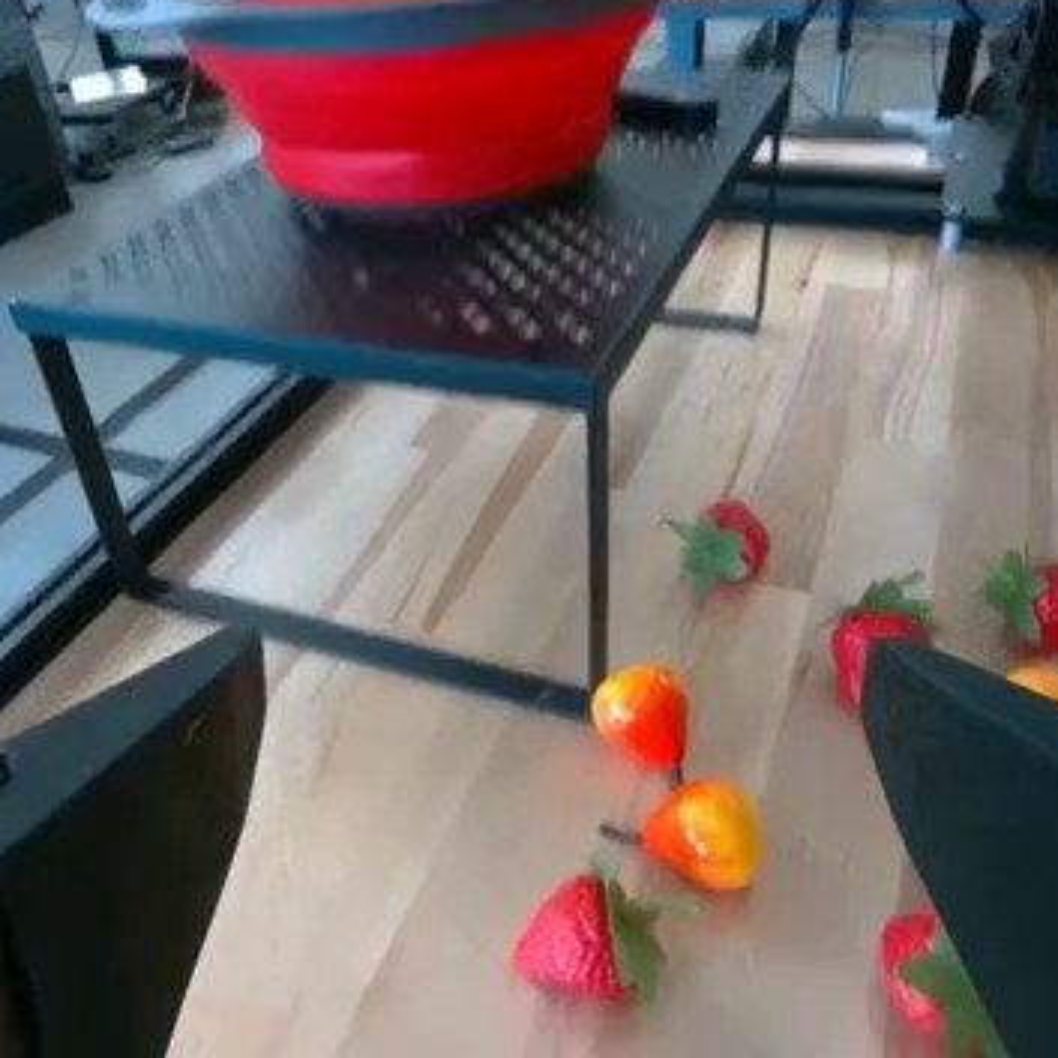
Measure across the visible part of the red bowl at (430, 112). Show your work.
Physical size ≈ 13.7 cm
Edge pixels: (229, 94), (612, 94)
Size in the image = 612 - 229 = 383 px
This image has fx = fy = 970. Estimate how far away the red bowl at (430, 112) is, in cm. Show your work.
Distance = focal length * physical size / size in the image = 970 * 13.7 / 383 = 34.7 cm
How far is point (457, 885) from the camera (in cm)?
29.6
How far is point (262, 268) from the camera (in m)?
0.345
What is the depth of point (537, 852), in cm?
30.4
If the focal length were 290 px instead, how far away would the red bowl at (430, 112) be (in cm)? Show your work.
Distance = focal length * physical size / size in the image = 290 * 13.7 / 383 = 10.4 cm
